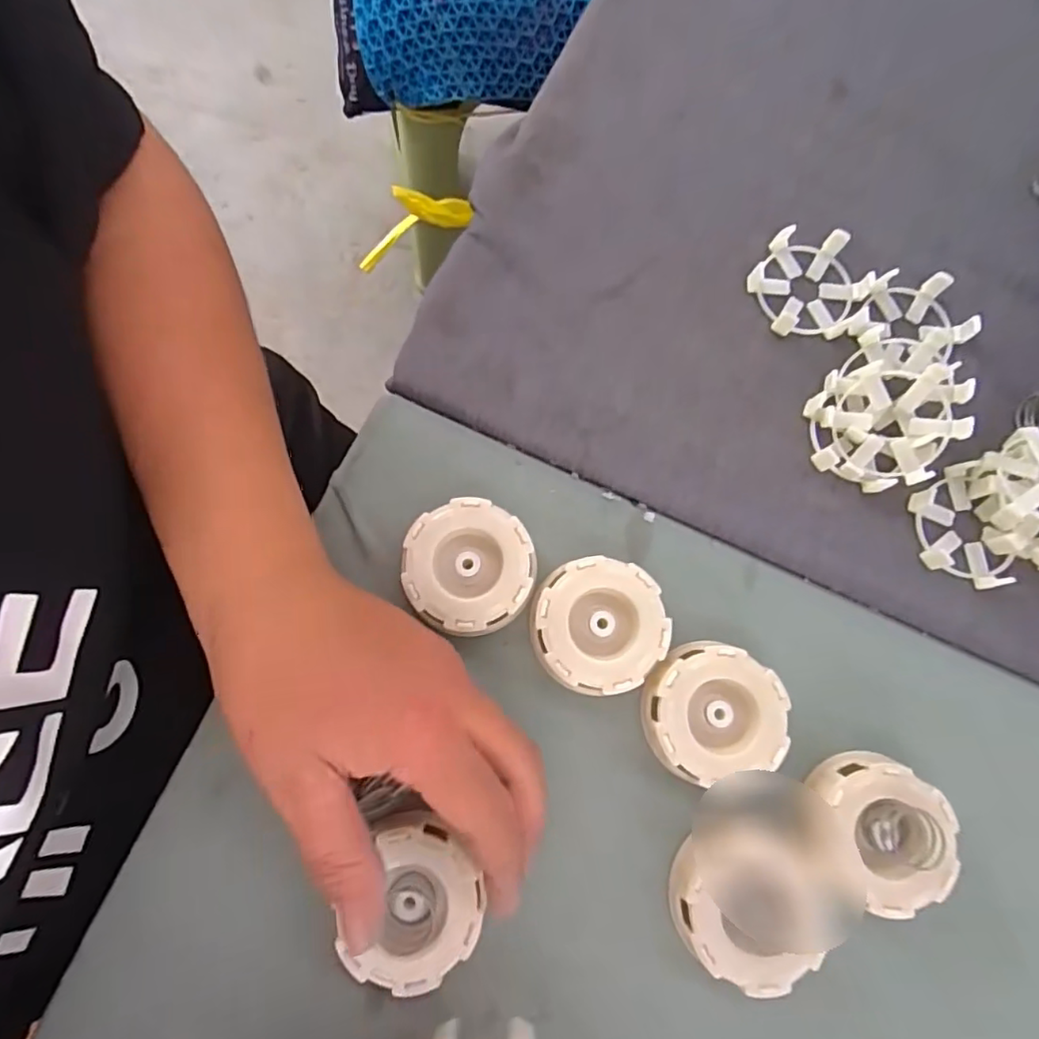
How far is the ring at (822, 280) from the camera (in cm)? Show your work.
Endpoints: (745, 280), (876, 280)
Physical span ≈ 6.8 cm
Apparent span = 876 − 745 = 131 px
Focal length ≈ 600 px
Distance = focal length × physical span ÷ apparent span = 600 × 6.8 ÷ 131 = 31.1 cm
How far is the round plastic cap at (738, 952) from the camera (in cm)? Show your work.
Endpoints: (677, 852), (816, 971)
Physical span ≈ 7.8 cm
Apparent span = √((816 − 677)² + (971 − 852)²) = 183 px
Distance = focal length × physical span ÷ apparent span = 600 × 7.8 ÷ 183 = 25.6 cm
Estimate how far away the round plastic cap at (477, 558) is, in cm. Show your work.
Endpoints: (468, 496), (468, 637)
Physical span ≈ 6.6 cm
Apparent span = 637 − 496 = 141 px
Distance = focal length × physical span ÷ apparent span = 600 × 6.6 ÷ 141 = 28.1 cm
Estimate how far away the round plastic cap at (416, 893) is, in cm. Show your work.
Endpoints: (441, 822), (385, 990)
Physical span ≈ 7.4 cm
Apparent span = √((441 − 385)² + (990 − 822)²) = 177 px
Distance = focal length × physical span ÷ apparent span = 600 × 7.4 ÷ 177 = 25.1 cm
